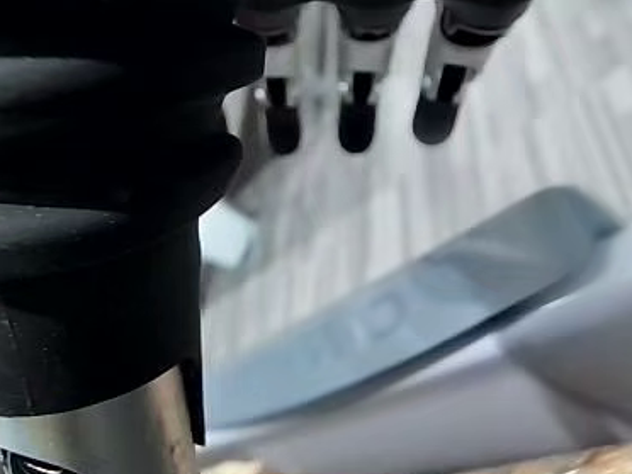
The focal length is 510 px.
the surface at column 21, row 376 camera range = 6.8 cm
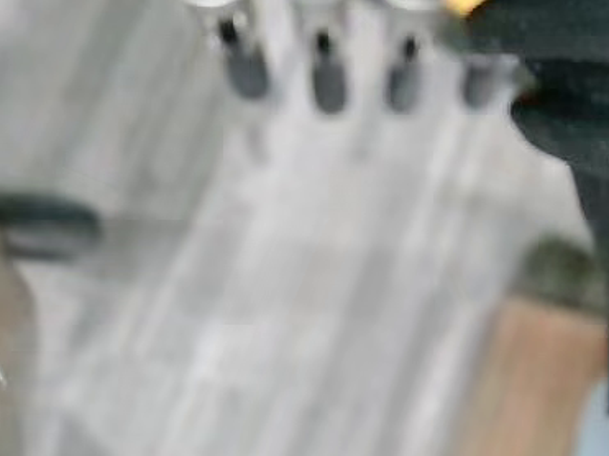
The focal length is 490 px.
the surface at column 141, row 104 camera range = 52.6 cm
